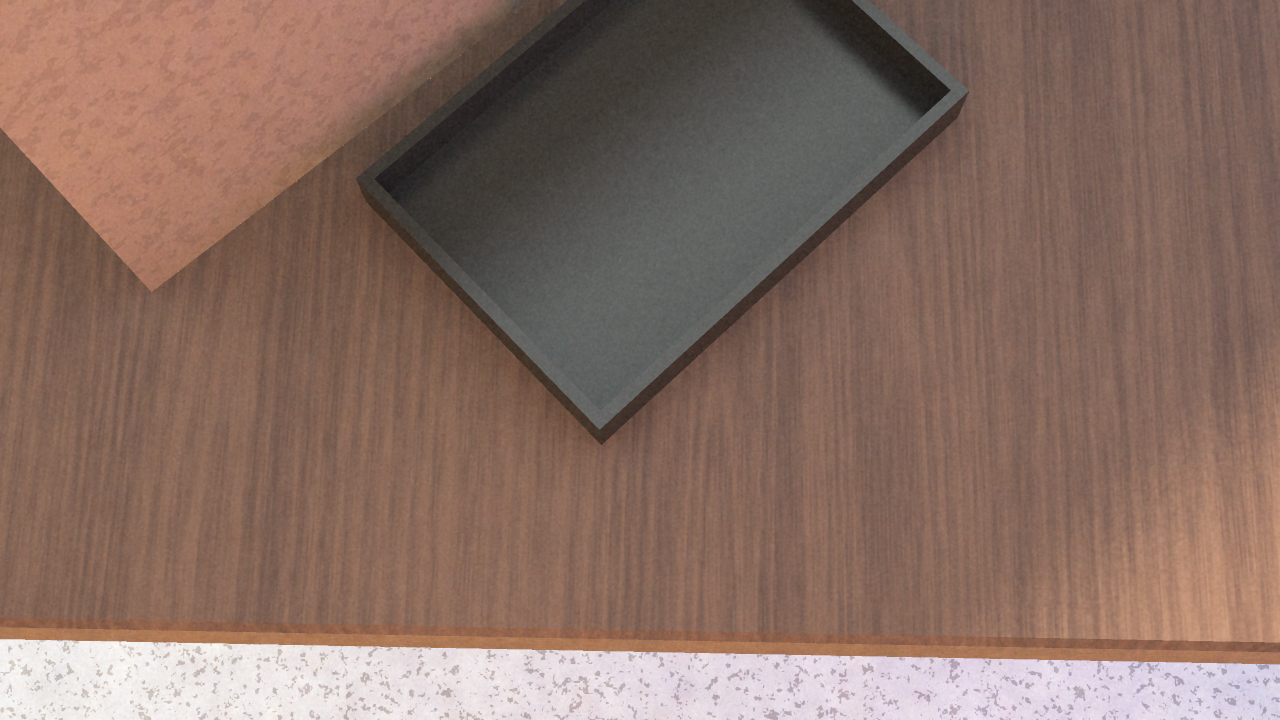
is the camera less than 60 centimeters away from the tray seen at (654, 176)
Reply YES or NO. YES.
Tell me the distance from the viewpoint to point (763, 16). 40.5 centimeters.
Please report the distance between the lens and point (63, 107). 30.6 centimeters.
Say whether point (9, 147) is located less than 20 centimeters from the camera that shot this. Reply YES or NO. NO.
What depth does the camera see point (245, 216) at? 39.2 centimeters.
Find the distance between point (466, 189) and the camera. 39.2 centimeters.
